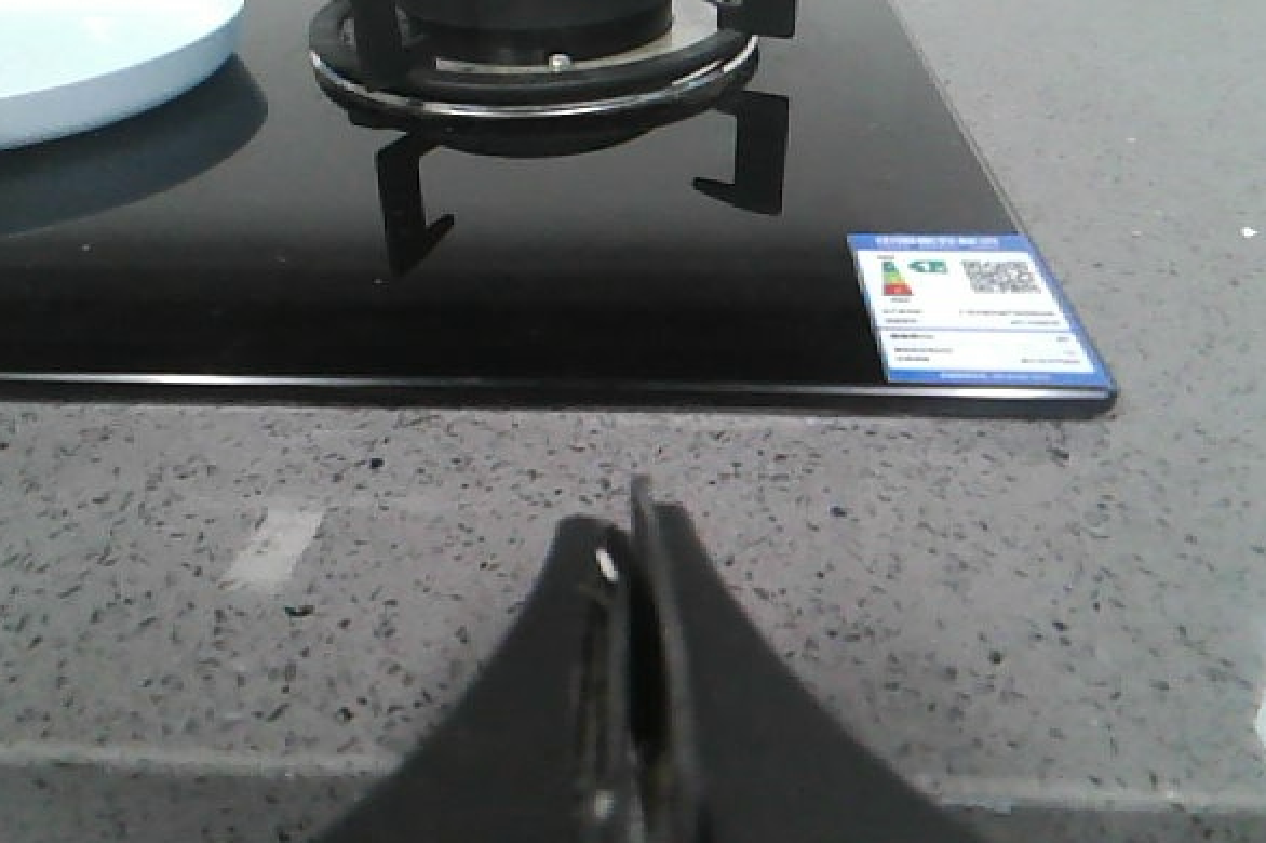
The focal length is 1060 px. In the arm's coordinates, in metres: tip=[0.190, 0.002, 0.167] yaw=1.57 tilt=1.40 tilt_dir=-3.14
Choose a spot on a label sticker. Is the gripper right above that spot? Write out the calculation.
Label sticker: at (971, 314)
Where the gripper would land: below the picture
Offset right in the picture ≈ 0.079 m
Offset up in the picture ≈ 0.129 m
Picture right, in the arm's axes = (cos(yaw), sin(yaw)) = (cos(1.57), sin(1.57)) = (0.001, 1.000)
Picture up, in the arm's axes = (-sin(yaw), cos(yaw)) = (-1.000, 0.001)
Move = offset right · picture right + offset up · picture up = 0.079 · (0.001, 1.000) + 0.129 · (-1.000, 0.001) = (-0.129, 0.079) m
Target = tip + move = (0.190, 0.002) + (-0.129, 0.079) = (0.061, 0.081) m
Distance to move = √((-0.129)² + 0.079²) = 0.151 m
Lined up (within 0.02 m)? 0.151 ≥ 0.02, so no
